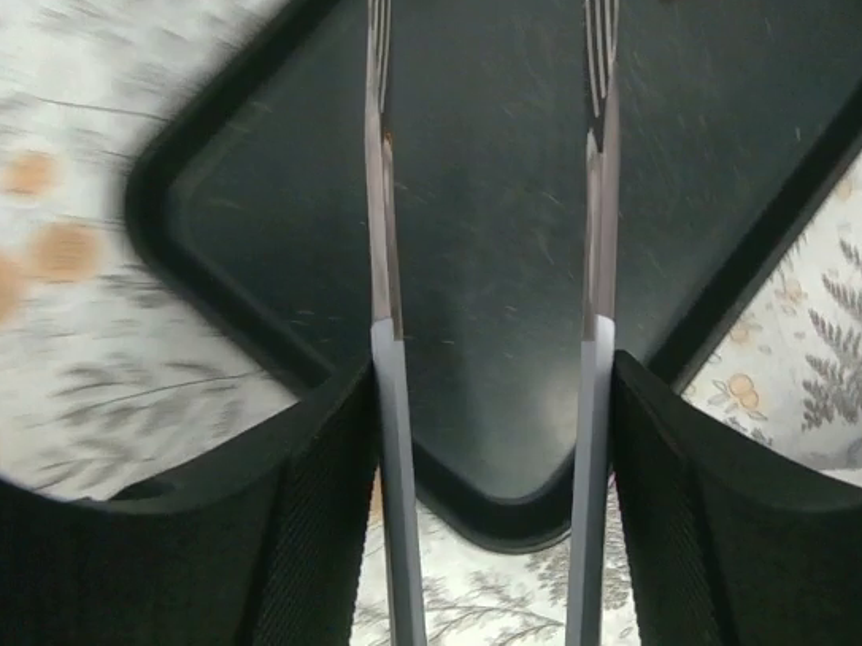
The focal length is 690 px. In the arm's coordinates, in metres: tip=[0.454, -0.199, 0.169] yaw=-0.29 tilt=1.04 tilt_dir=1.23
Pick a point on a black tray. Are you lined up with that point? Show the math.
Black tray: at (773, 57)
Spot straight below the gripper: (470, 373)
Offset right in the picture ≈ 0.146 m
Offset up in the picture ≈ 0.153 m
Picture right, in the arm's axes = (cos(yaw), sin(yaw)) = (cos(-0.29), sin(-0.29)) = (0.958, -0.286)
Picture up, in the arm's axes = (-sin(yaw), cos(yaw)) = (0.286, 0.958)
Move = offset right · picture right + offset up · picture up = 0.146 · (0.958, -0.286) + 0.153 · (0.286, 0.958) = (0.184, 0.105) m
Goal = tip + move = (0.454, -0.199) + (0.184, 0.105) = (0.638, -0.094) m
Distance to move = √(0.184² + 0.105²) = 0.212 m
Lined up (within 0.02 m)? 0.212 ≥ 0.02, so no
